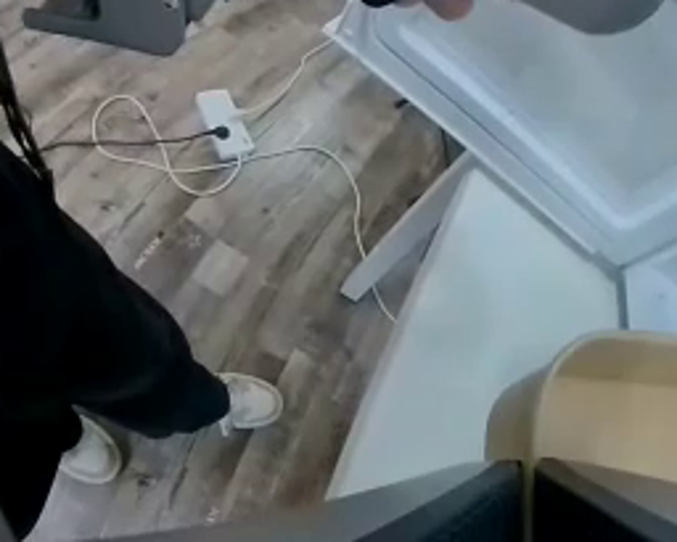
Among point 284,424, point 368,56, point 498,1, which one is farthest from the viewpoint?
point 284,424

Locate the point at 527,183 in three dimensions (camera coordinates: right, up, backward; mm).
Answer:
(159, 79, -317)

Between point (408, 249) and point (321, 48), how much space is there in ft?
3.203

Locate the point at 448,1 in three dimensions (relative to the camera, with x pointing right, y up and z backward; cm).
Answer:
(2.7, 8.6, -11.0)

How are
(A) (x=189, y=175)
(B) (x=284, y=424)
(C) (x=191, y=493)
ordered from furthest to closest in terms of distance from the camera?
1. (A) (x=189, y=175)
2. (B) (x=284, y=424)
3. (C) (x=191, y=493)

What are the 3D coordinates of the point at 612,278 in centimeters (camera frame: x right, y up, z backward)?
(27.4, -1.0, -34.1)

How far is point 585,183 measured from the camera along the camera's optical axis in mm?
295

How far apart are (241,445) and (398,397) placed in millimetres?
762

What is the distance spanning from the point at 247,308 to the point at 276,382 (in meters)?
0.183

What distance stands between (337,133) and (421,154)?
11.72 inches

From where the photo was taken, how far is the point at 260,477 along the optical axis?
34.26 inches

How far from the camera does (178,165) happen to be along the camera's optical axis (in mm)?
1092

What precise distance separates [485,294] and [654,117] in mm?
194

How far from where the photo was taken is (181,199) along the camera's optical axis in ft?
3.492

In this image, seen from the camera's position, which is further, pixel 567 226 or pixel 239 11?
pixel 239 11

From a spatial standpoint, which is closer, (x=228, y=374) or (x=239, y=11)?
(x=228, y=374)

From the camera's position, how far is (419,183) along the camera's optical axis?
129.7 centimetres

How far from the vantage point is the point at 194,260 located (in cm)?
102.0

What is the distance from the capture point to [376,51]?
0.301m

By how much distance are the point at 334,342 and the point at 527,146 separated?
80.3 cm

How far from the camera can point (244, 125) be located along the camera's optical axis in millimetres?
1190

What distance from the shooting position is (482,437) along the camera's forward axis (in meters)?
0.238

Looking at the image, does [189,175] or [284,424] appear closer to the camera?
[284,424]
